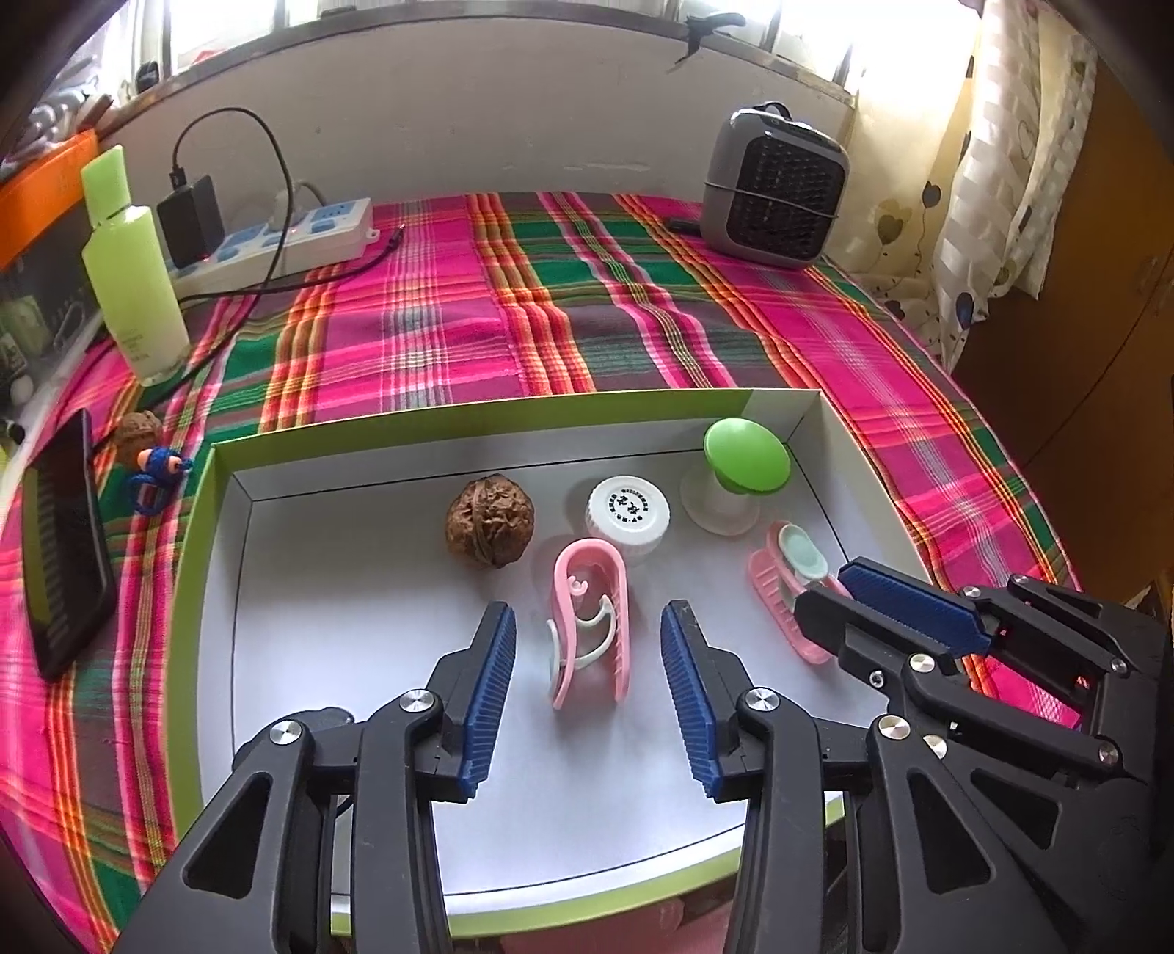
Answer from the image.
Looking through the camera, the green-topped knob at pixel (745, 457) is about 14.8 centimetres away.
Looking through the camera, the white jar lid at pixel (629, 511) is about 14.3 centimetres away.
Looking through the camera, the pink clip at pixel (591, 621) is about 12.5 centimetres away.
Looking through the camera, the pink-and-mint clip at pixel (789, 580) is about 13.8 centimetres away.
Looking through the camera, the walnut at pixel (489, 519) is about 13.1 centimetres away.
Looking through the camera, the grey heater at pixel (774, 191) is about 26.8 centimetres away.
